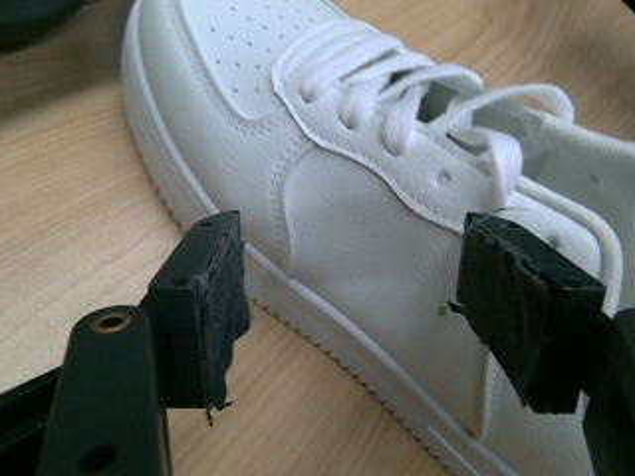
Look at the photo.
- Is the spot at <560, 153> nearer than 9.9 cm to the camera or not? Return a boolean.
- False
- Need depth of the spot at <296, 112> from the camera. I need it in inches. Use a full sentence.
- The camera is separated from the spot at <296, 112> by 5.3 in.
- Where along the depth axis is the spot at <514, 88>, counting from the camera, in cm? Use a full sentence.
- From the viewpoint of this photo, the spot at <514, 88> is 12.9 cm away.
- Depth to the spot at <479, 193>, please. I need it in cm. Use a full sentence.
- From the lens, the spot at <479, 193> is about 11.4 cm away.
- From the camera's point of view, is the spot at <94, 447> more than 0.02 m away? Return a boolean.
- True
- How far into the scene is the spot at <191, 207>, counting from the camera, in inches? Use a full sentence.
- The spot at <191, 207> appears at a camera distance of 6.2 in.
